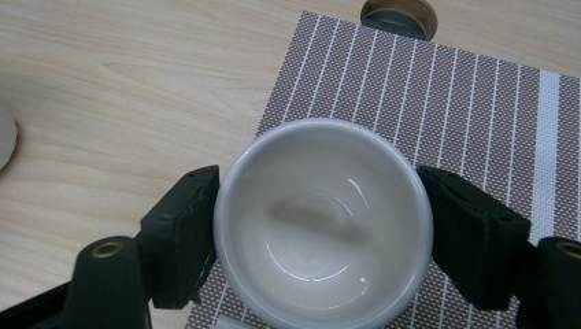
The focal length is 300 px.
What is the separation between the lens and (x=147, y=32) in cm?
19.3

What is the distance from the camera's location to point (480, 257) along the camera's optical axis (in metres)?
0.066

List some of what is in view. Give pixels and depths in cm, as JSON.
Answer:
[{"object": "small white cup", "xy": [325, 224], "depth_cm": 9.8}, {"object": "striped placemat", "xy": [472, 103], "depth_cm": 17.4}, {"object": "desk", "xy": [125, 82], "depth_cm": 18.1}]

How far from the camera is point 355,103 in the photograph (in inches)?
6.87

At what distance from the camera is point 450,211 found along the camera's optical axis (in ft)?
0.248

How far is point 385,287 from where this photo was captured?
79 millimetres

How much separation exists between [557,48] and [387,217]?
0.190 m

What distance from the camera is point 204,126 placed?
171mm

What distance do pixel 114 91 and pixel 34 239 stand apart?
9.1 cm

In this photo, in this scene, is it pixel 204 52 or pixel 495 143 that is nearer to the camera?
pixel 495 143

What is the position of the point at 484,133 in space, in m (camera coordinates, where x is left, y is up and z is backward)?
(-0.110, 0.017, -0.168)

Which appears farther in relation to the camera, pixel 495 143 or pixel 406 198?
pixel 495 143

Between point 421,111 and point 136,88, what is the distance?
170mm

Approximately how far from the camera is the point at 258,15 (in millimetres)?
196

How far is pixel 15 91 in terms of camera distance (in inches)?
7.11

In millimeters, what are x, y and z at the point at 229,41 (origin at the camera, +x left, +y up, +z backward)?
(39, 78, -190)

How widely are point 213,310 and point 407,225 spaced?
10.5 cm
